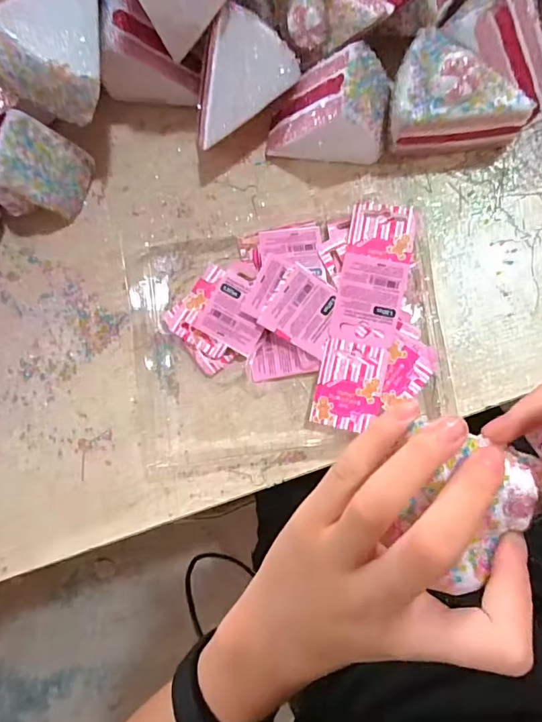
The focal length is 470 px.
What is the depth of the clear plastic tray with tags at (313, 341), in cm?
33.4
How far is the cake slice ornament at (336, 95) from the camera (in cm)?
32.5
